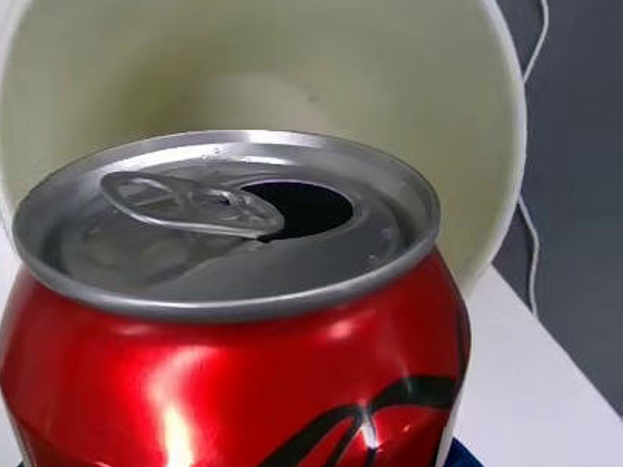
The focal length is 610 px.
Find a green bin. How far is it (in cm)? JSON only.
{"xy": [268, 13], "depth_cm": 34.2}
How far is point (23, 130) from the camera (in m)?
0.251
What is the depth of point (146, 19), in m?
0.311
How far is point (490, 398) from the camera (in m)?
0.456
